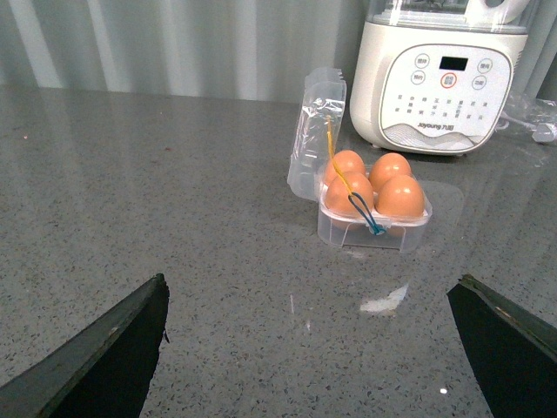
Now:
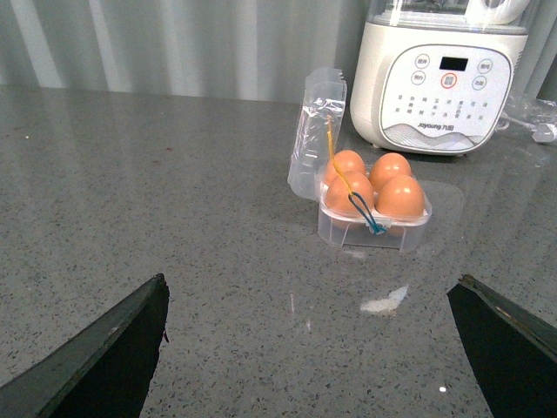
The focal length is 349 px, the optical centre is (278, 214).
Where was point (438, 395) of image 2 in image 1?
[439, 397]
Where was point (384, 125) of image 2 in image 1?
[383, 125]
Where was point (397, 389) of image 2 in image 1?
[397, 391]
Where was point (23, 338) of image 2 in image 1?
[21, 340]
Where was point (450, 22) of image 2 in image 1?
[449, 21]
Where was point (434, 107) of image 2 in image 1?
[434, 107]
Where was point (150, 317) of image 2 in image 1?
on the gripper
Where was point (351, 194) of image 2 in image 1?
[350, 194]
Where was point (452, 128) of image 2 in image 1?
[451, 128]
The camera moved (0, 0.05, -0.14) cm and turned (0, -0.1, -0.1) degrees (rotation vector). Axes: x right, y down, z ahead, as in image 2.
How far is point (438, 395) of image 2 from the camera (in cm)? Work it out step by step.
Same point in image 1: (439, 397)
Lens distortion: small
Corrected for the turn = (439, 397) rotated by (0, 0.1, 0.1) degrees = (439, 397)
Parallax in y = 397 − 395 = 2 px, too small to triangulate
Depth ≈ 19.9 cm
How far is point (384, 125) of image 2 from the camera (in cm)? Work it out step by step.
Same point in image 1: (383, 125)
Lens distortion: small
Corrected for the turn = (383, 125) rotated by (0, 0.1, 0.1) degrees = (384, 125)
Parallax in x = 384 − 384 = 0 px, too small to triangulate
Depth ≈ 46.3 cm
